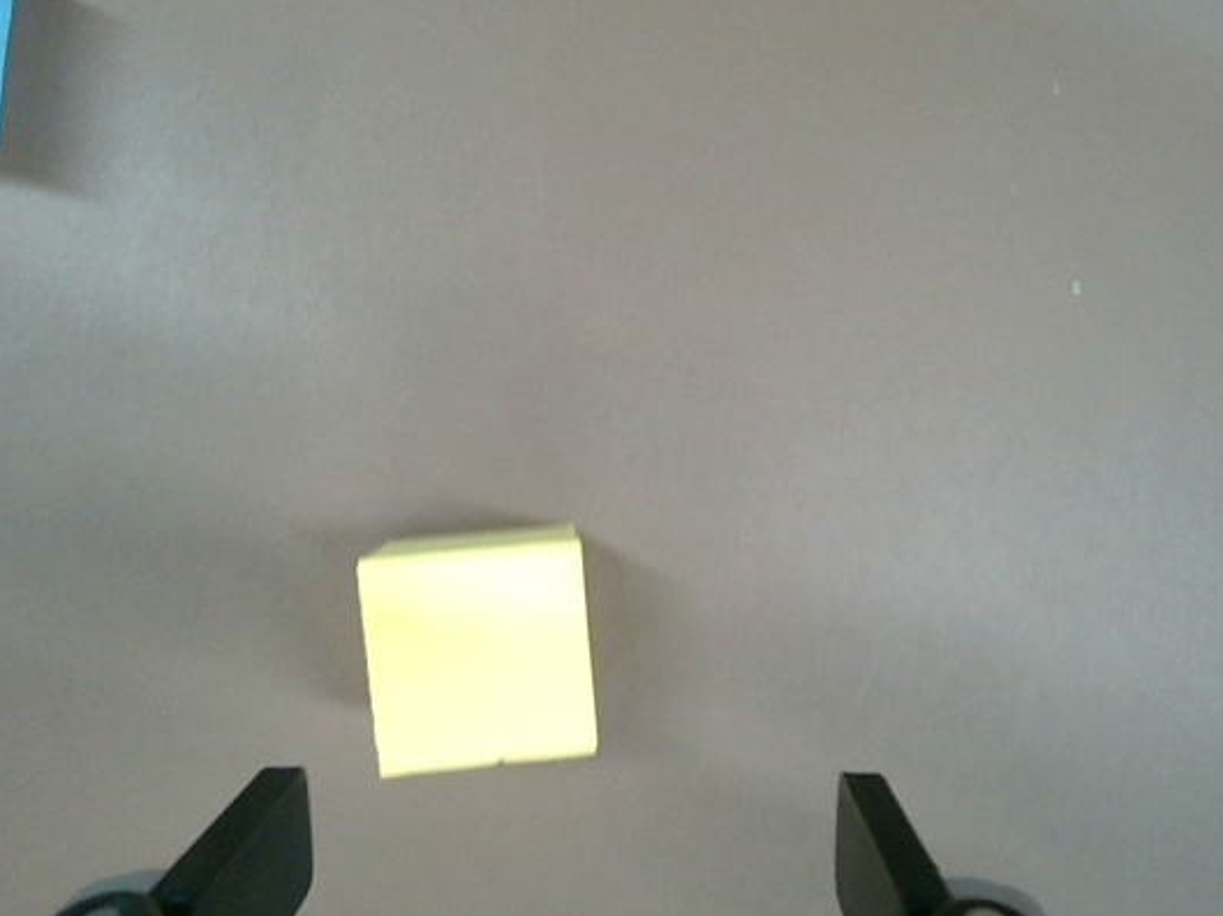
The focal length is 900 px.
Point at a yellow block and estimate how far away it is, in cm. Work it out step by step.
Pixel: (475, 618)
Edge pixels: (369, 661), (585, 638)
Apparent size = √((585 − 369)² + (661 − 638)²) = 217 px
Real size ≈ 6.0 cm
Depth = focal length × real size / apparent size = 900 × 6.0 / 217 = 24.9 cm
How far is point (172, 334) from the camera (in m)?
0.298
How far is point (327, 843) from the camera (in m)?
0.309
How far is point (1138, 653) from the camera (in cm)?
33.2
